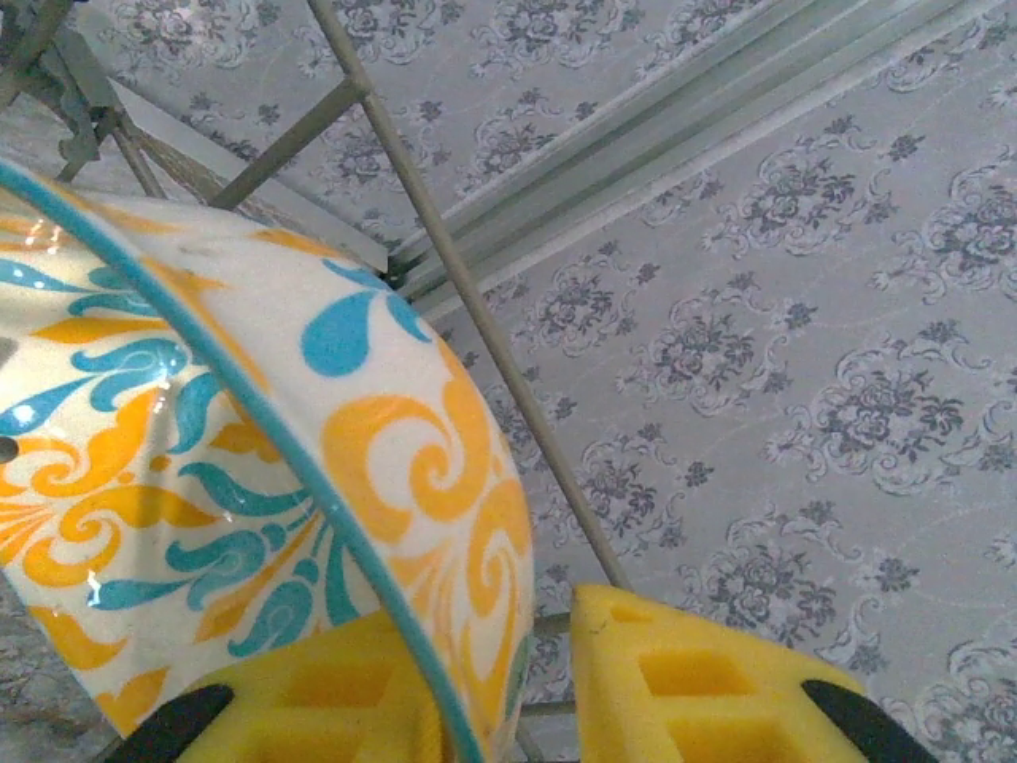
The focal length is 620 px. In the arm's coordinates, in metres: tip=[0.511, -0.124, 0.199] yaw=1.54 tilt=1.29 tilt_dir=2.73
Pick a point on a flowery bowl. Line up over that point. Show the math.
Flowery bowl: pixel (251, 460)
Going straight down, the gripper lands at: (46, 741)
Gap right in the picture: about -0.022 m, after correcting for the viewing angle (in raw pixels, the point is right of the landing spot)
Gap up in the picture: about 0.037 m
Picture right, in the arm's axes = (cos(yaw), sin(yaw)) = (cos(1.54), sin(1.54)) = (0.031, 1.000)
Picture up, in the arm's axes = (-sin(yaw), cos(yaw)) = (-1.000, 0.031)
Move = gap right * picture right + gap up * picture up = -0.022 * (0.031, 1.000) + 0.037 * (-1.000, 0.031) = (-0.038, -0.021) m
New position = tip + move = (0.511, -0.124) + (-0.038, -0.021) = (0.473, -0.145) m
Distance to move = sqrt((-0.038)^2 + (-0.021)^2) = 0.043 m
Lined up already (within 0.02 m)? 0.043 >= 0.02, so no
